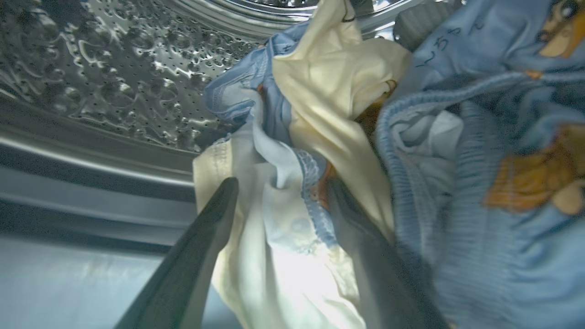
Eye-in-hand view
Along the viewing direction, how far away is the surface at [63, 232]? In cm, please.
Around 9.7 centimetres.
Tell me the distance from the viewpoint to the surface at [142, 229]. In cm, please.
Somewhere near 11.6 centimetres.
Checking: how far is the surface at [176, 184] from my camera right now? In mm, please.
Estimated at 131 millimetres.
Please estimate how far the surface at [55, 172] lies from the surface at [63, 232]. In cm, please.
They're about 2.9 centimetres apart.
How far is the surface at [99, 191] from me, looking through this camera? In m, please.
I'd say 0.111 metres.
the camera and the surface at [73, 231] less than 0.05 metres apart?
No
